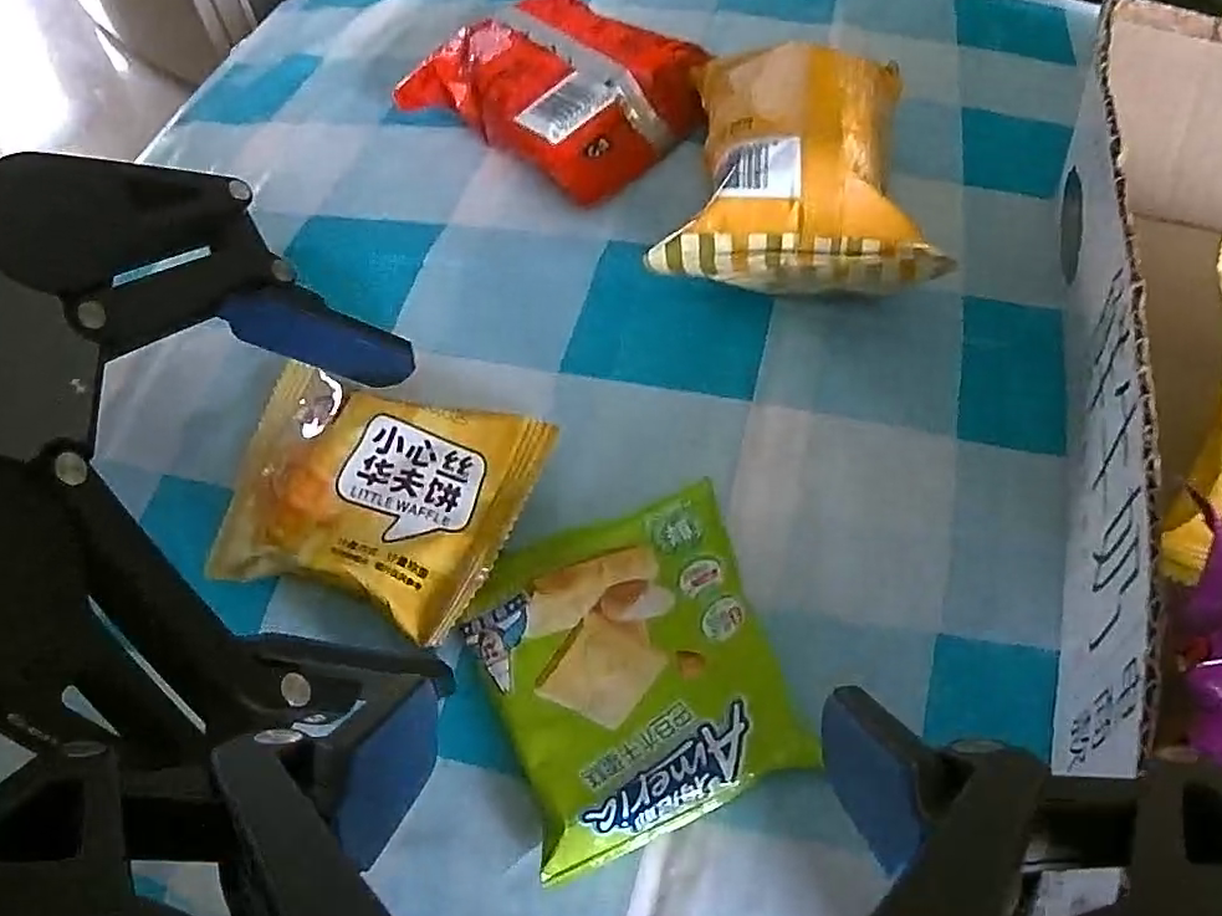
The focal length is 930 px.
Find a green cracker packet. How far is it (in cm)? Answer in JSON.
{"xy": [620, 649], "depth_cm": 20.4}
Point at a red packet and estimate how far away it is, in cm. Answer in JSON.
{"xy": [593, 100], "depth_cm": 29.8}
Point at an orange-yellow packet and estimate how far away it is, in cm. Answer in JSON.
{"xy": [379, 497], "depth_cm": 22.8}
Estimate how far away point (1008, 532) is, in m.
0.222
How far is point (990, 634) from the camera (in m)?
0.208
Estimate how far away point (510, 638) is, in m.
0.210
